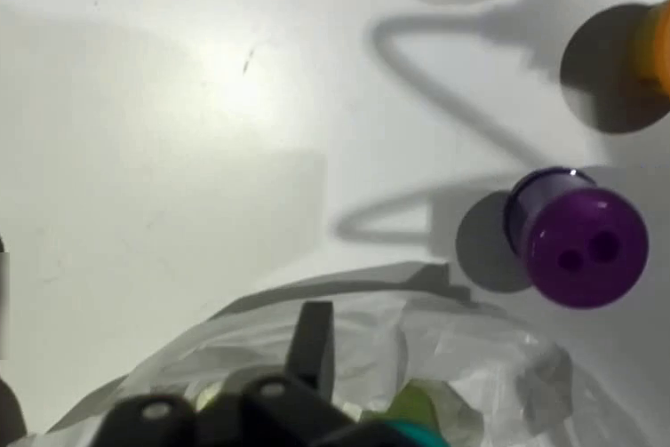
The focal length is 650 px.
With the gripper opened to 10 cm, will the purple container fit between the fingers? Yes
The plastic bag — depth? 27.1 cm
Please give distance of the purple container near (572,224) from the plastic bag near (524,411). 8.6 cm
